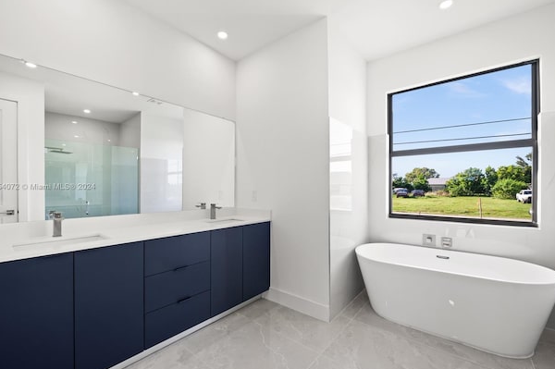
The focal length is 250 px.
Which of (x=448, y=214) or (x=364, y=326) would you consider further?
(x=448, y=214)

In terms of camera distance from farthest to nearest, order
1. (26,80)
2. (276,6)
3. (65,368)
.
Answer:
(276,6) > (26,80) > (65,368)

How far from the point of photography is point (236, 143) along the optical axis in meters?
2.97

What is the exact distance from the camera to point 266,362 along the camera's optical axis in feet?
5.49

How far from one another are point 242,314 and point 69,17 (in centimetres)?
275

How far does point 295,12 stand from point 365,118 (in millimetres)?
1438

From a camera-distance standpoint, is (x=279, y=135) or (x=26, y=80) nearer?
(x=26, y=80)

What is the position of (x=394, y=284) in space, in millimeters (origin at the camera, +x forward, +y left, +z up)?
(2152, -1016, -871)

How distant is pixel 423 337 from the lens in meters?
1.99

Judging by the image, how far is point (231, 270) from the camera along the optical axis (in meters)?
2.26

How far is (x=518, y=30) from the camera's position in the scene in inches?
89.0

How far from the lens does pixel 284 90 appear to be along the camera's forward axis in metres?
2.56

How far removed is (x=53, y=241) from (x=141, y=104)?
1251 mm

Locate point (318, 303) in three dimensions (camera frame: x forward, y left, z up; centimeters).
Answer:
(228, -38, -111)

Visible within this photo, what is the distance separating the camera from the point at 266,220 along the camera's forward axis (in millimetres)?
2599

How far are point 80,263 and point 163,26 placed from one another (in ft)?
6.99

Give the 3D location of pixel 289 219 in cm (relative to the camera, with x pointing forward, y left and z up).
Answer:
(251, -11, -36)

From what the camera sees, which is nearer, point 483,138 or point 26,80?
point 26,80

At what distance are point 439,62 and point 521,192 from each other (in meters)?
1.51

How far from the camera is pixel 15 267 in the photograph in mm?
1169

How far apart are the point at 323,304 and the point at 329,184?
1.11 metres

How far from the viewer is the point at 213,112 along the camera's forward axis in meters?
2.75

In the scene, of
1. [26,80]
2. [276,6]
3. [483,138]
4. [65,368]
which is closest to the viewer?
[65,368]
